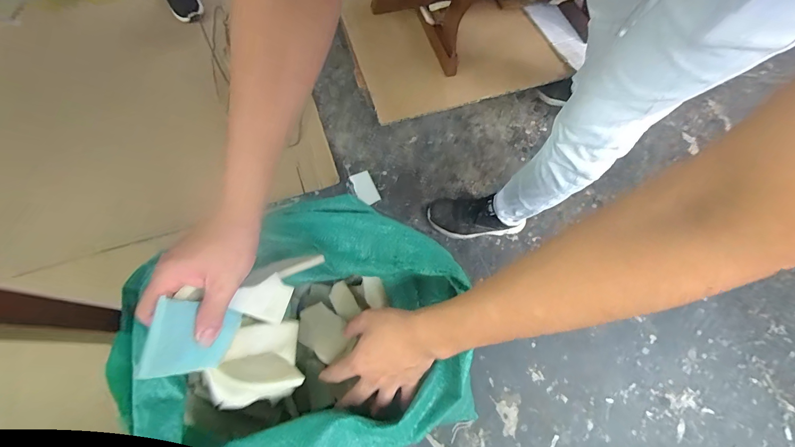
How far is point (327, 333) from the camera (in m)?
0.477
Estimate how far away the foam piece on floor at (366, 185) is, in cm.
103.5
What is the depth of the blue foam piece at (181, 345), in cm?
33.2
